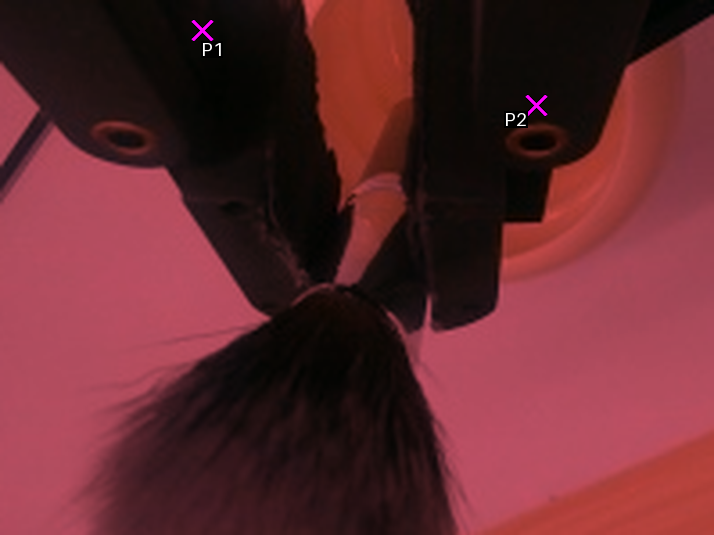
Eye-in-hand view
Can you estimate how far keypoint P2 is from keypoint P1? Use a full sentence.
The Euclidean distance from keypoint P1 to keypoint P2 measures 0.033 meters.
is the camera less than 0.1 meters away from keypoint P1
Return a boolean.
True
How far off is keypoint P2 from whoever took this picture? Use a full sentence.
Keypoint P2 appears at a camera distance of 0.067 meters.
